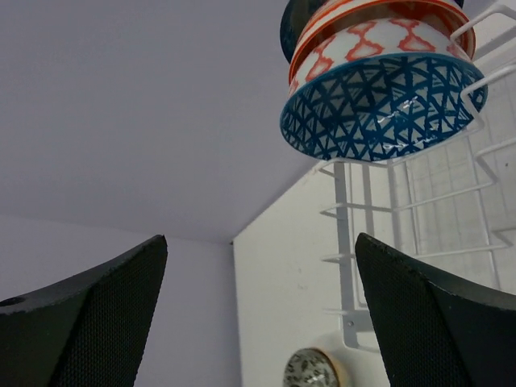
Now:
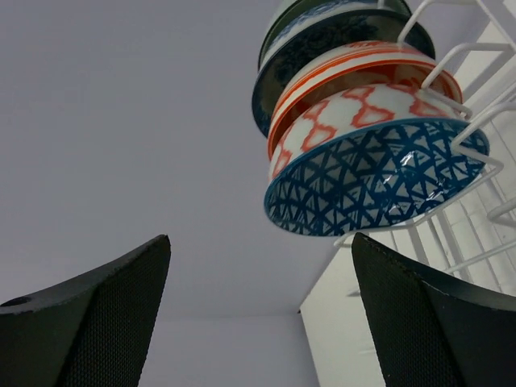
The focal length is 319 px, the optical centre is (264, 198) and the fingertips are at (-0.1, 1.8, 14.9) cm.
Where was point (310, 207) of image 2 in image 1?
[309, 127]
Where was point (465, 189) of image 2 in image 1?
[445, 141]
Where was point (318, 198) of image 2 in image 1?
[317, 121]
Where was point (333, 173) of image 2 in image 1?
[335, 102]
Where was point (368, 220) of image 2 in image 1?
[354, 152]
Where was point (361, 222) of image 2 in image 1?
[347, 152]
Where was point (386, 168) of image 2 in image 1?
[382, 110]
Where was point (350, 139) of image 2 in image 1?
[362, 73]
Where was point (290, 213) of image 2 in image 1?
[294, 126]
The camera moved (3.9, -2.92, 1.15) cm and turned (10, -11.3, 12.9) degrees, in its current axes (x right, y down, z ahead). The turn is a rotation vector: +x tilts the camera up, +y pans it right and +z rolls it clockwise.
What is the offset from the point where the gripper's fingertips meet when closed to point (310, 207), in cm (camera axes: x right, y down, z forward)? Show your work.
In image 1: (309, 127)
Lens distortion: small
Without the rotation = (309, 127) rotated by (-10, 11.3, -12.9) degrees = (362, 166)
Parallax in x = 362 − 310 = 52 px
Pixels from centre = 362 − 264 = 98 px
Depth = (focal length × move right − pixels from centre × move ahead) / parallax = (319 × 3.9 − 98 × 1.15) / 52 = (1244.1 − 112.7) / 52 = 1131.4 / 52 = 21.8 cm
Right of the camera = (x − centre x) × depth / focal length = (310 − 264) × 21.8 / 319 = 3.1 cm
Down from the camera = (y − centre y) × depth / focal length = (207 − 198) × 21.8 / 319 = 0.6 cm
Offset = (right, down, depth) − fingertips = (3.1, 0.6, 21.8) − (-0.1, 1.8, 14.9) = (3.2, -1.2, 6.9) cm
Between the fingers? no
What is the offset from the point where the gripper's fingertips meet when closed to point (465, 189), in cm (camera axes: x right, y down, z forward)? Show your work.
In image 1: (445, 141)
Lens distortion: small
Without the rotation = (445, 141) rotated by (-10, 11.3, -12.9) degrees = (518, 142)
Parallax in x = 518 − 465 = 53 px
Pixels from centre = 518 − 264 = 254 px
Depth = (focal length × move right − pixels from centre × move ahead) / parallax = (319 × 3.9 − 254 × 1.15) / 53 = (1244.1 − 292.1) / 53 = 952 / 53 = 18.0 cm
Right of the camera ≈ 11.6 cm
Down from the camera ≈ -0.5 cm
Offset = (right, down, depth) − fingertips = (11.6, -0.5, 18.0) − (-0.1, 1.8, 14.9) = (11.7, -2.3, 3.1) cm
Between the fingers? no
